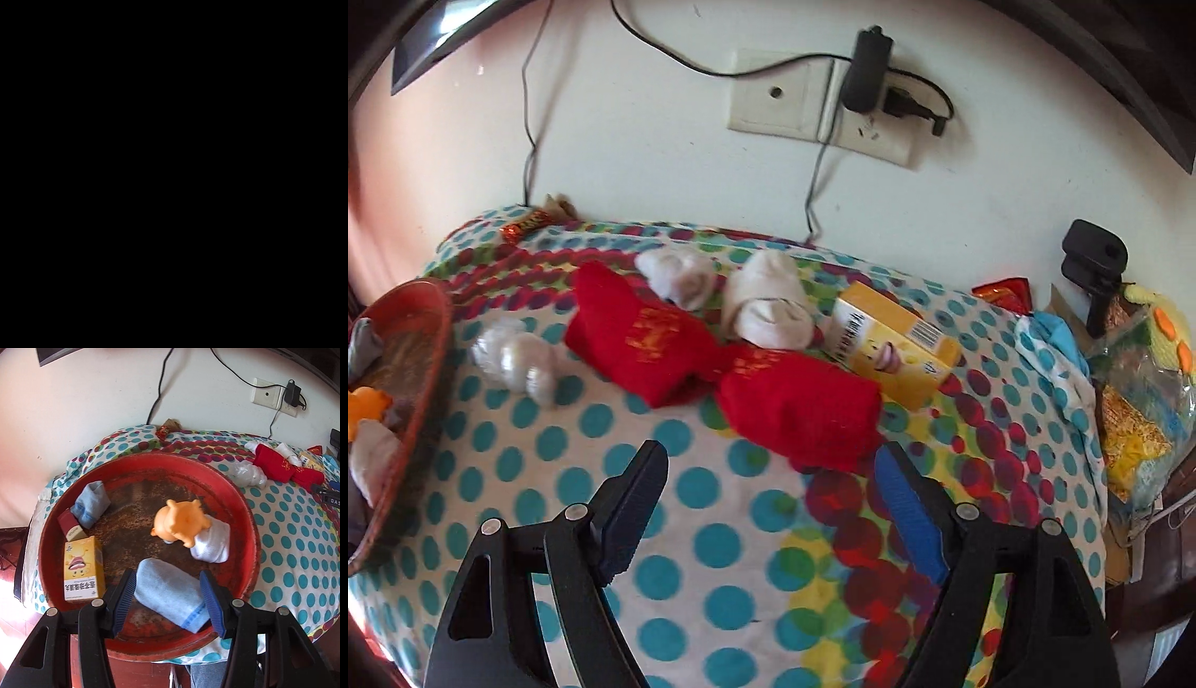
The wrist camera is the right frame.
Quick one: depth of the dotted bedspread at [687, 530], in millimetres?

It's about 147 millimetres away.

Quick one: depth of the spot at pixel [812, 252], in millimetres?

It's about 320 millimetres away.

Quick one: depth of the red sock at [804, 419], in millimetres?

It's about 148 millimetres away.

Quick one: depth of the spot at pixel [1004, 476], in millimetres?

It's about 182 millimetres away.

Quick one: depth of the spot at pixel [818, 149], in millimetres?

It's about 252 millimetres away.

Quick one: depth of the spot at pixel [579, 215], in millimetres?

It's about 333 millimetres away.

